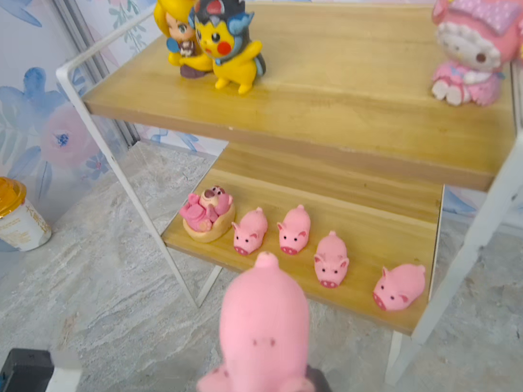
With the gripper opened to 7 centimeters, will the small pink pig located at [402, 283] fit between the fingers? Yes.
what is distance between the black-and-yellow toy located at [219, 19] and the small pink pig located at [402, 283]
Give it in cm. Number only. 23.6
